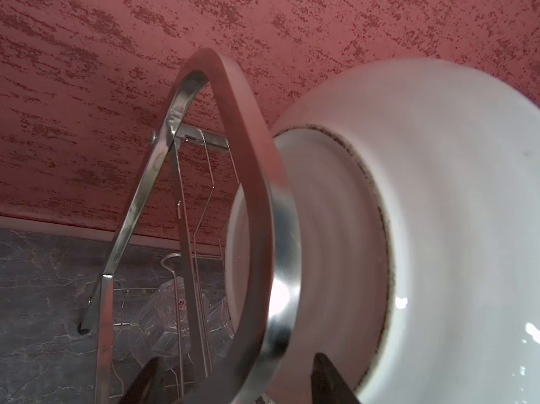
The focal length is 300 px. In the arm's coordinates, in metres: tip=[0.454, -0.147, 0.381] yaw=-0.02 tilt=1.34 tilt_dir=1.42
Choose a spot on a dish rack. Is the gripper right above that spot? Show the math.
Dish rack: at (233, 382)
Going straight down, the gripper lands at: (234, 374)
Error right in the image ≈ -0.003 m
Error up in the image ≈ -0.004 m
Image right, in the arm's axes = (cos(yaw), sin(yaw)) = (cos(-0.02), sin(-0.02)) = (1.000, -0.020)
Image up, in the arm's axes = (-sin(yaw), cos(yaw)) = (0.020, 1.000)
Move = error right × image right + error up × image up = -0.003 × (1.000, -0.020) + (-0.004) × (0.020, 1.000) = (-0.003, -0.004) m
Goal = tip + move = (0.454, -0.147) + (-0.003, -0.004) = (0.451, -0.151) m
Length of the move = √((-0.003)² + (-0.004)²) = 0.005 m
Lined up (within 0.02 m)? 0.005 < 0.02, so yes
